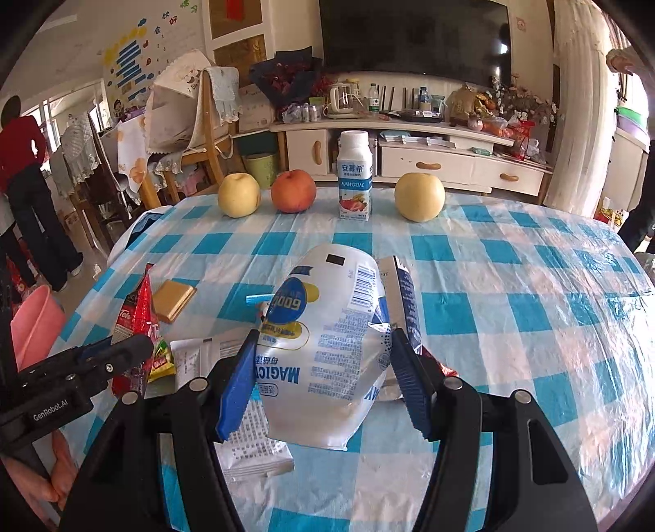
Is a white pouch in the frame? (yes/no) Yes.
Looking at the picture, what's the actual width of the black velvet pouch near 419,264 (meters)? Can't see any black velvet pouch.
